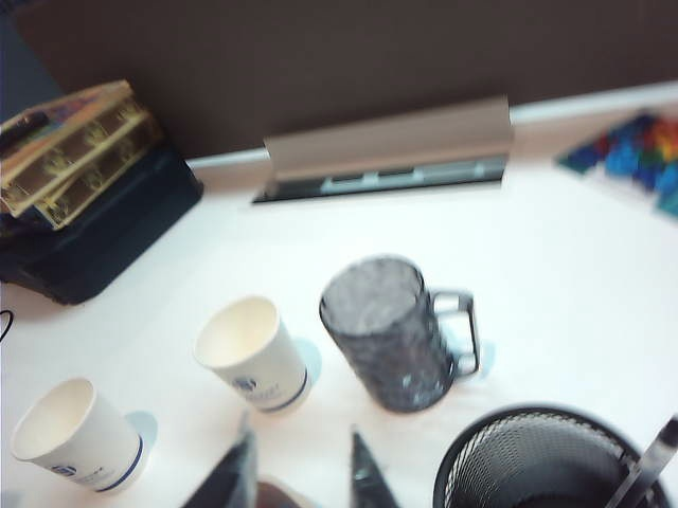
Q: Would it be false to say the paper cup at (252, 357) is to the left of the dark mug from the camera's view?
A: No
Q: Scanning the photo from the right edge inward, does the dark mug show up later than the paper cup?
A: No
